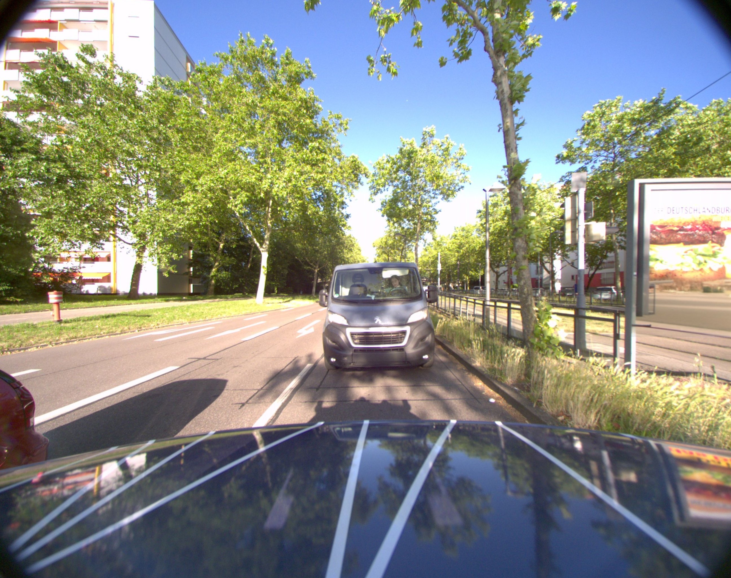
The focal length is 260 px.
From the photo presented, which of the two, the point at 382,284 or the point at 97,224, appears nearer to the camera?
the point at 382,284

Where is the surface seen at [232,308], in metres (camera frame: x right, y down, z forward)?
(-9.83, 1.21, 18.82)

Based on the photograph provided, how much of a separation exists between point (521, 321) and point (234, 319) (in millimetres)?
16038

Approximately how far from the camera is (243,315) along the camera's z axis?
56.6 feet

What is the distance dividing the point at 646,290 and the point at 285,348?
7.59 metres

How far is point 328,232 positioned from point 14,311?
20.4 m

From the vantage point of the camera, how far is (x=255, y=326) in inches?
497

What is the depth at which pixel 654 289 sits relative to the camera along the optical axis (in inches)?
125

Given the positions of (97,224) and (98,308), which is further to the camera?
(97,224)

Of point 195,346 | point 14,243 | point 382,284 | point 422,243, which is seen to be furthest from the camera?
point 422,243

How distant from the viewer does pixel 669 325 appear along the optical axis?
124 inches

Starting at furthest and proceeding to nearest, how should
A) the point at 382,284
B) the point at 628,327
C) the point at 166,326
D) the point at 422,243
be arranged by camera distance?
the point at 422,243, the point at 166,326, the point at 382,284, the point at 628,327

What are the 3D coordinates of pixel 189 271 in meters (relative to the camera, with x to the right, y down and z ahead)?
(-24.32, -2.78, 35.17)

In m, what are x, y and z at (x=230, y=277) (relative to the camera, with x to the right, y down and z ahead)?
(-18.89, -1.99, 35.50)

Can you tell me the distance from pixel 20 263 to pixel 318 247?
28991 mm

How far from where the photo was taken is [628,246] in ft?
11.0

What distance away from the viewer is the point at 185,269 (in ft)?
134

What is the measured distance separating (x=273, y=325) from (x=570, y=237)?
11.9 metres

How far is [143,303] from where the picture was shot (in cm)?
1895

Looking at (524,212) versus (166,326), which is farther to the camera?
(166,326)

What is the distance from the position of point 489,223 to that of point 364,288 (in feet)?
14.8

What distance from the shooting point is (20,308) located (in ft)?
43.4

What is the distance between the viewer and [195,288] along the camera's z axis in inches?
1675
